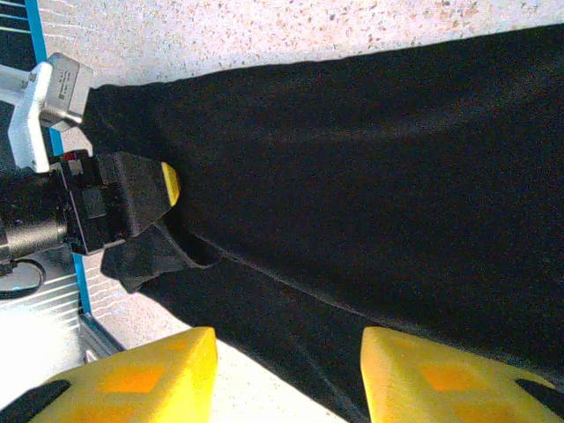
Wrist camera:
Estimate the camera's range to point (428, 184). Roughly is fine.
6 inches
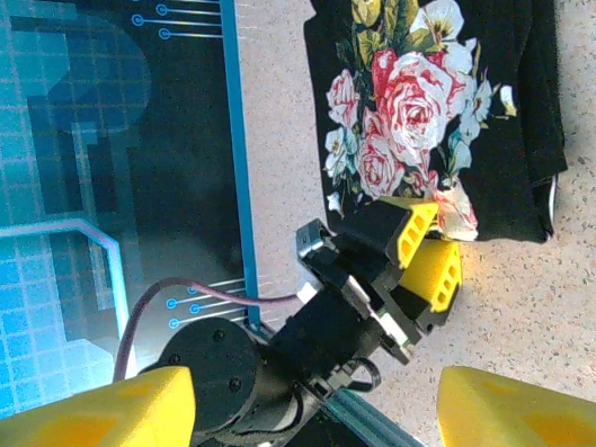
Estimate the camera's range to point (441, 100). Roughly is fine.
11 inches
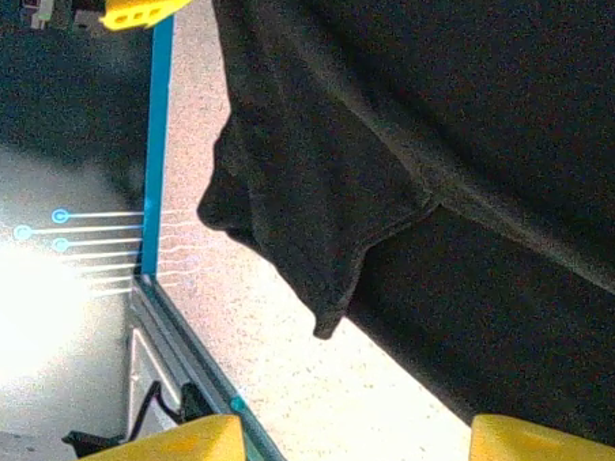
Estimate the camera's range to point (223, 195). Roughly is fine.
17 inches
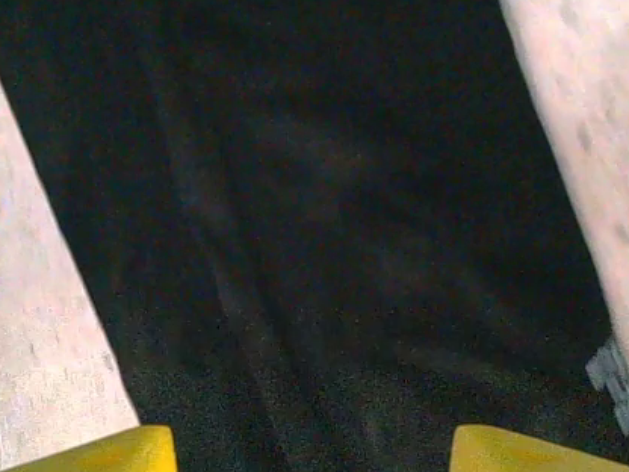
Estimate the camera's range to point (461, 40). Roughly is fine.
7 inches
